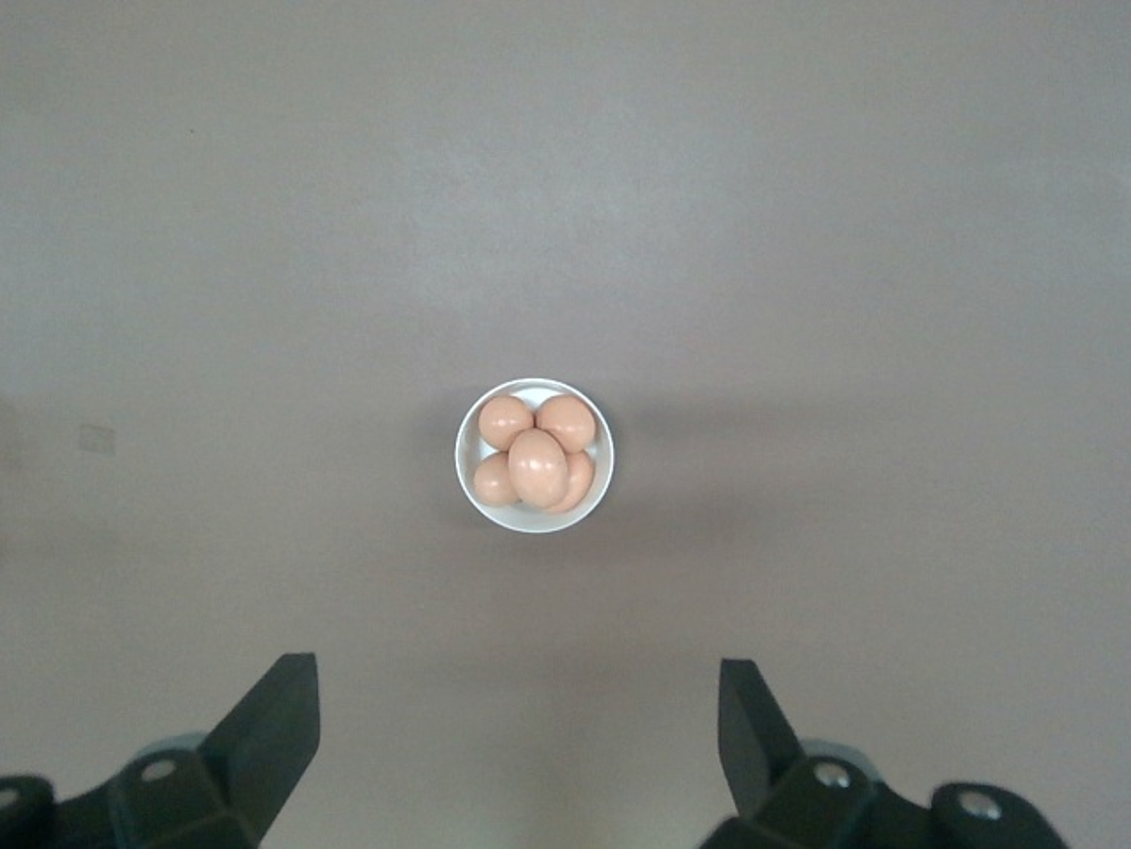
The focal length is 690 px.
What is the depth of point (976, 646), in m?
0.587
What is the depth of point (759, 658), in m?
0.592
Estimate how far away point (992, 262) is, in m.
0.527
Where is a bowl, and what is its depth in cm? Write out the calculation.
Location: (520, 517)
Opposite edges: (455, 456), (614, 456)
Apparent size = 614 − 455 = 159 px
Actual size ≈ 12.1 cm
Depth = focal length × actual size / apparent size = 690 × 12.1 / 159 = 52.5 cm
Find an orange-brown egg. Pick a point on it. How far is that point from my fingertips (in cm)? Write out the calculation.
Where the fingertips would meet: at (524, 676), depth ≈ 16.4 cm
Orange-brown egg: at (504, 416), depth ≈ 50.5 cm
Forward = object depth − fingertip depth = 50.5 − 16.4 = 34.1 cm
Right of the fingertips ≈ -3.7 cm
Down from the fingertips ≈ -6.8 cm
Distance = √(forward² + right² + down²) = √(34.1² + (-3.7)² + (-6.8)²) = 35.0 cm
